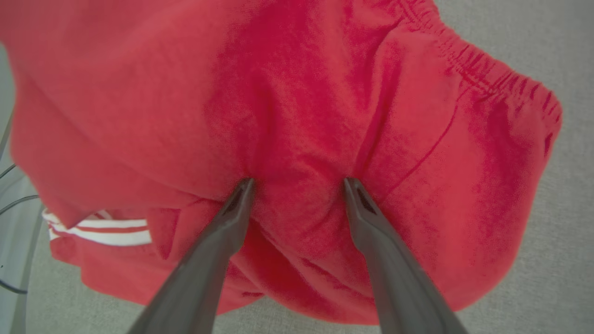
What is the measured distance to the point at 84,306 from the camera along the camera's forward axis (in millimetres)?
145

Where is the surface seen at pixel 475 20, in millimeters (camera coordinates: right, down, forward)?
(119, -92, 143)

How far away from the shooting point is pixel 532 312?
0.117 meters

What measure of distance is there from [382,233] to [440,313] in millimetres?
26

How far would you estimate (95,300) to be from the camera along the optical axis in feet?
0.470

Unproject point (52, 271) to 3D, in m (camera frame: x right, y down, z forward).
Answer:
(-0.174, 0.080, 0.153)

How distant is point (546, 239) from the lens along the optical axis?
0.120 m

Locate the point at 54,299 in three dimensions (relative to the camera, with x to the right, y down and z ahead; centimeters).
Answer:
(-17.3, 10.0, 15.2)

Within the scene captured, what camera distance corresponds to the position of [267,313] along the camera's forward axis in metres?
0.127

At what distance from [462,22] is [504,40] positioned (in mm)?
29

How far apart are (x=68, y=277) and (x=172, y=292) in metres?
0.163

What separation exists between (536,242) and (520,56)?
4.52 inches

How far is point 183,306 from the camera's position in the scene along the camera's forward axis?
0.055 m

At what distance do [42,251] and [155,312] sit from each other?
7.19 inches

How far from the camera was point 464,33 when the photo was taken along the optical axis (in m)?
0.141

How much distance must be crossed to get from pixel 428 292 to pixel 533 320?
0.421 ft

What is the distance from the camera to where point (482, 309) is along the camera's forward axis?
119mm

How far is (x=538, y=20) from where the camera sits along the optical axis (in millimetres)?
143
